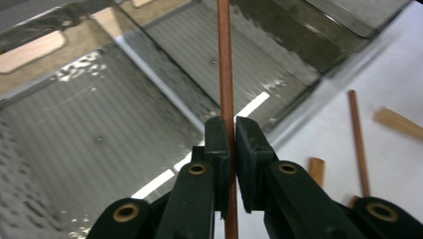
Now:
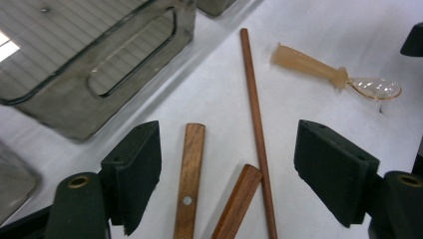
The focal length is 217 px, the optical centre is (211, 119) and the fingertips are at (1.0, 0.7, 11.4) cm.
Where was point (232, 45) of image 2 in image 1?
[342, 101]
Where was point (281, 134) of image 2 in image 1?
[381, 178]
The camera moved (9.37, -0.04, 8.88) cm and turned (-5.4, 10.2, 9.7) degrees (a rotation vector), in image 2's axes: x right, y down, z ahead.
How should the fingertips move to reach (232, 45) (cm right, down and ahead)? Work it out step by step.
Match in image 1: (342, 101)
Lens distortion: small
With the camera's turn undone = (342, 101) rotated by (5.4, -10.2, -9.7) degrees = (290, 65)
Disparity in x = 290 - 232 = 58 px
Pixels from centre = 290 - 211 = 79 px
Depth = (focal length * move right - pixels from centre * move ahead) / disparity = (217 * 9.37 - 79 * 8.88) / 58 = (2033.29 - 701.52) / 58 = 1331.77 / 58 = 23.0 cm
Right of the camera = (x - centre x) * depth / focal length = (232 - 211) * 23.0 / 217 = 2.2 cm
Down from the camera = (y - centre y) * depth / focal length = (45 - 119) * 23.0 / 217 = -7.8 cm
From the fingertips = (right, down, depth) - fingertips = (2.2, -7.8, 23.0) - (1.0, 0.7, 11.4) = (1.2, -8.5, 11.6) cm
Would the fingertips close on that exact spot? no
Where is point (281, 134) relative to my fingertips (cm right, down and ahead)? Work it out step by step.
Match in image 1: (381, 178)
Lens distortion: small
With the camera's turn undone = (381, 178) rotated by (5.4, -10.2, -9.7) degrees = (329, 129)
Disparity in x = 329 - 281 = 48 px
Pixels from centre = 329 - 211 = 118 px
Depth = (focal length * move right - pixels from centre * move ahead) / disparity = (217 * 9.37 - 118 * 8.88) / 48 = (2033.29 - 1047.84) / 48 = 985.45 / 48 = 20.5 cm
Right of the camera = (x - centre x) * depth / focal length = (281 - 211) * 20.5 / 217 = 6.6 cm
Down from the camera = (y - centre y) * depth / focal length = (134 - 119) * 20.5 / 217 = 1.4 cm
From the fingertips = (right, down, depth) - fingertips = (6.6, 1.4, 20.5) - (1.0, 0.7, 11.4) = (5.6, 0.7, 9.1) cm
Would the fingertips close on that exact spot? no
